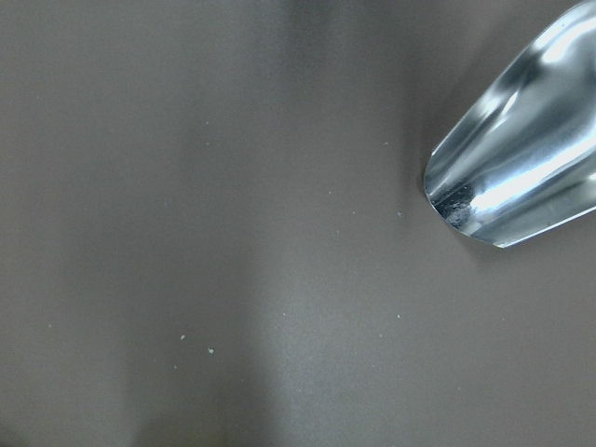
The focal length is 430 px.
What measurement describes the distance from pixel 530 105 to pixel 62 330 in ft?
0.999

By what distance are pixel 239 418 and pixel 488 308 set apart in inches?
6.69

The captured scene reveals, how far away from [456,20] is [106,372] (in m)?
0.298

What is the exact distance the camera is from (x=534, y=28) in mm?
243

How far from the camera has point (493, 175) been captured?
0.241 meters

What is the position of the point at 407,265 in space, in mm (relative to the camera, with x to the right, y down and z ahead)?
(65, 27, 260)

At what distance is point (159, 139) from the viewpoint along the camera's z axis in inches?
9.92

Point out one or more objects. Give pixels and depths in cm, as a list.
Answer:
- shiny metal scoop (521, 177): 24.0 cm

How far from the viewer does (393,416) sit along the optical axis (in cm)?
27.3

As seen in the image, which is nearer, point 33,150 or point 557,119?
point 557,119

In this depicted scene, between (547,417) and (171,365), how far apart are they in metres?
0.240

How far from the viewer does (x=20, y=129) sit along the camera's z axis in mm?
252

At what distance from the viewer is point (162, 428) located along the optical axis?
0.276 meters

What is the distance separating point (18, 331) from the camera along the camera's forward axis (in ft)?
0.880

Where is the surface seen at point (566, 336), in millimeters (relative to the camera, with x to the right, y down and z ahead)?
(165, 71, 265)

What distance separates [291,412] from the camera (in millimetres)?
273

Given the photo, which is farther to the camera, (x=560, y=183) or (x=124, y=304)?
(x=124, y=304)
